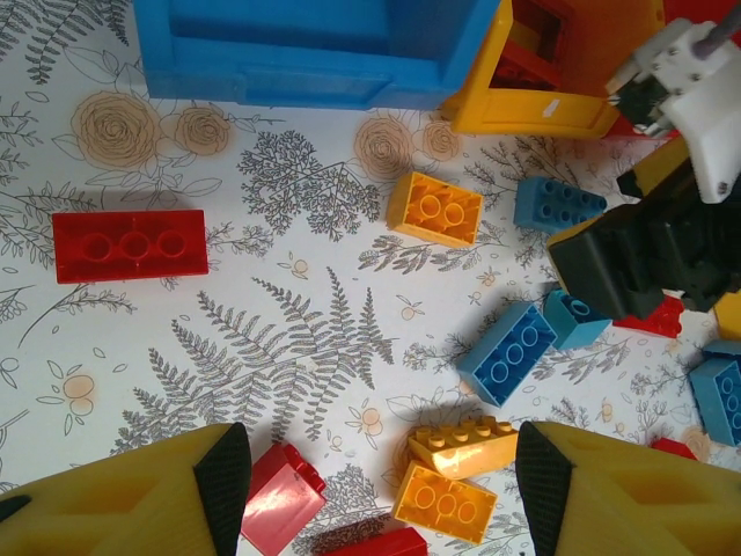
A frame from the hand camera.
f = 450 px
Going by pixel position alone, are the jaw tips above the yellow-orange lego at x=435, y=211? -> No.
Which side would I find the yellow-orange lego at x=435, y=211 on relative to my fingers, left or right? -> Right.
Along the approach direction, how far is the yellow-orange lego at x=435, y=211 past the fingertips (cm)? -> 18.2 cm.
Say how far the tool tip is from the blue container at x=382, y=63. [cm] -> 19.0 cm.
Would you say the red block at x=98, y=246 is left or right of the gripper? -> Left.
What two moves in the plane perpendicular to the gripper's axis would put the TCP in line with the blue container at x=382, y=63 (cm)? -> 0.2 cm to the right, 7.1 cm up.
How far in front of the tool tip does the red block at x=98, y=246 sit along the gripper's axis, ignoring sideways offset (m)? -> 0.122 m.
